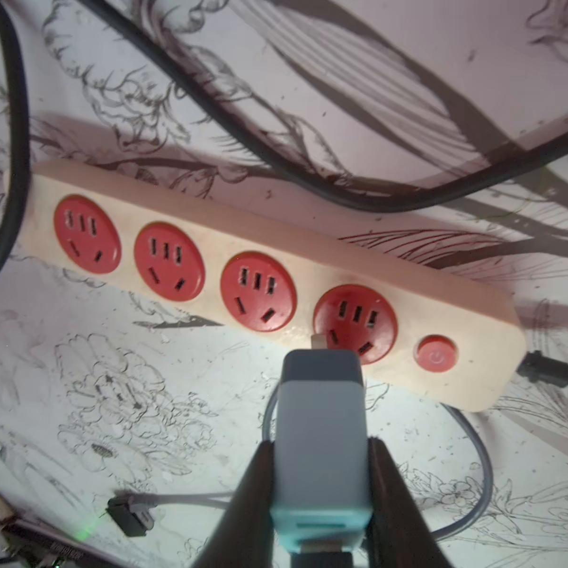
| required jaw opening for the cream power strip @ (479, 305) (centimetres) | 5.1 |
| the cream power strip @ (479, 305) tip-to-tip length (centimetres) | 23.1 |
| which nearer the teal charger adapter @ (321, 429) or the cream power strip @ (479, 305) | teal charger adapter |
